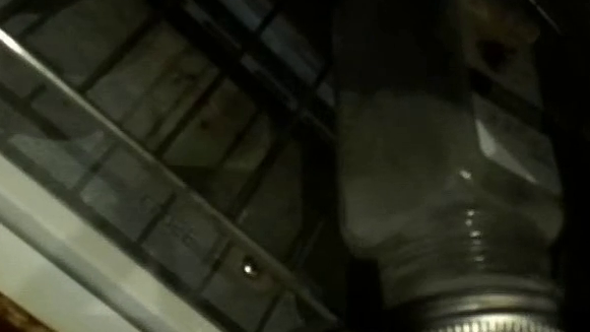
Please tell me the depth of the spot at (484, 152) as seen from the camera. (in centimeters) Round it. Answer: Approximately 17 centimeters.
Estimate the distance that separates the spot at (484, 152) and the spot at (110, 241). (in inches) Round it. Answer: It comes to 4 inches.
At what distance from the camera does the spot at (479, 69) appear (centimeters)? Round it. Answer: Its depth is about 18 centimeters.
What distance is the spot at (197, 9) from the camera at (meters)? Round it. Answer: 0.25 meters, roughly.
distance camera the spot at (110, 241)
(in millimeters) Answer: Roughly 184 millimeters.
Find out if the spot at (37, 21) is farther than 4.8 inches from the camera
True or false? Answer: true
